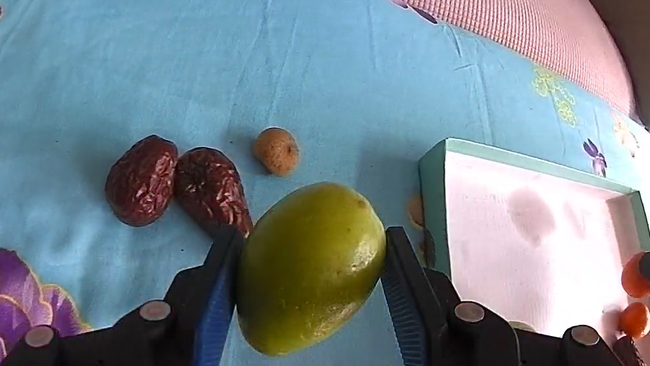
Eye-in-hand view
Q: What's the small brown fruit at pixel (276, 150)'s width? Measure in cm. Tell me briefly.
A: 2.7 centimetres, roughly.
Q: quick check: the small brown fruit at pixel (276, 150) or the green fruit at pixel (310, 268) closer to cam? Answer in a sentence.
A: The green fruit is nearer the lens.
